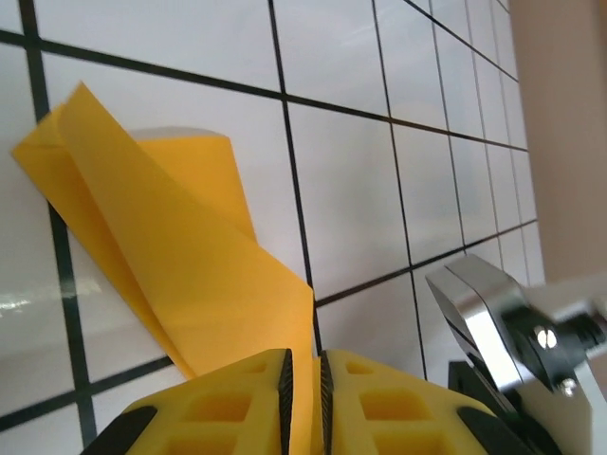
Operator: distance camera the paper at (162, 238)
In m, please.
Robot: The paper at (162, 238) sits about 0.122 m away.
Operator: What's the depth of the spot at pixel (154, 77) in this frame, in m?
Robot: The camera is 0.130 m from the spot at pixel (154, 77).
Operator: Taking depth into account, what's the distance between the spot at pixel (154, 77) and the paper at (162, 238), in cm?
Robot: About 5.7 cm apart.
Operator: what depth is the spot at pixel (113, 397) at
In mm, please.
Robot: About 111 mm from the camera.
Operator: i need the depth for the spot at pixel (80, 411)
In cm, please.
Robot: Maybe 10.5 cm.
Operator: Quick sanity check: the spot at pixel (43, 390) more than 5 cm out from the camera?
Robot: Yep.
